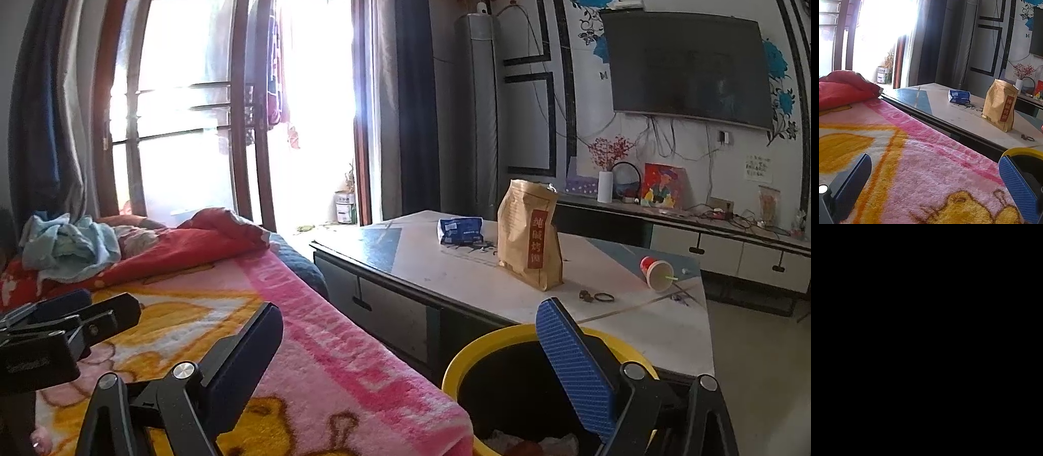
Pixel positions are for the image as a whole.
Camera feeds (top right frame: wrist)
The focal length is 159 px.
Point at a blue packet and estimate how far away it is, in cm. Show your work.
Pixel: (959, 96)
Opposite edges: (947, 96), (970, 98)
Span in the image = √((970 - 947)² + (98 - 96)²) = 23 px
Actual span ≈ 16.4 cm
Depth = focal length × actual span / span in the image = 159 × 16.4 / 23 = 113.4 cm
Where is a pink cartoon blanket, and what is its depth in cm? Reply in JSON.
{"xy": [885, 175], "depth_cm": 24.7}
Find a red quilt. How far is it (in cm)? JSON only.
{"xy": [834, 93], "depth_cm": 44.5}
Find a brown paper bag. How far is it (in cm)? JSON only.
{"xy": [1000, 107], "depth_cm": 79.5}
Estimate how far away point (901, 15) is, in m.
1.750
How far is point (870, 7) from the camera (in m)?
1.853
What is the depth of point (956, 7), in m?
2.001
